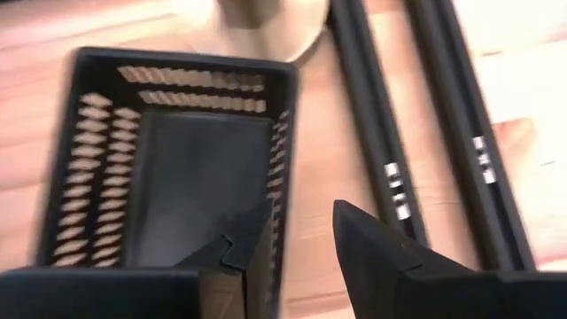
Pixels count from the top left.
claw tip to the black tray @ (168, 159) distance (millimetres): 116
